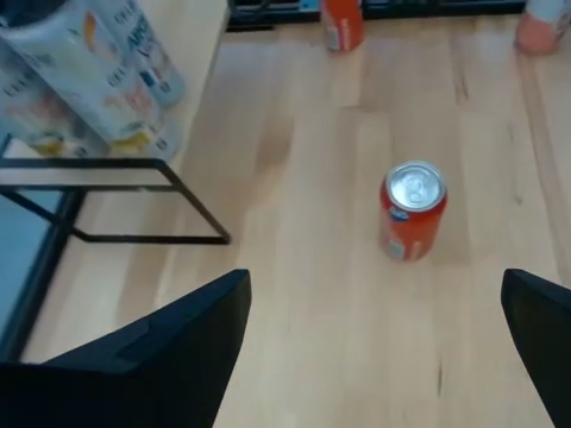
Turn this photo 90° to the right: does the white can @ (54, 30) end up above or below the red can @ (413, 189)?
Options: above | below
above
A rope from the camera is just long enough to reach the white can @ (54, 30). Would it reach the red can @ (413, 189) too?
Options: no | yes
no
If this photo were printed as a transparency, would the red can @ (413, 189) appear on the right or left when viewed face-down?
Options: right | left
left
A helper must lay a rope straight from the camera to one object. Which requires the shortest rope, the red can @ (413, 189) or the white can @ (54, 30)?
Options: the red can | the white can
the white can
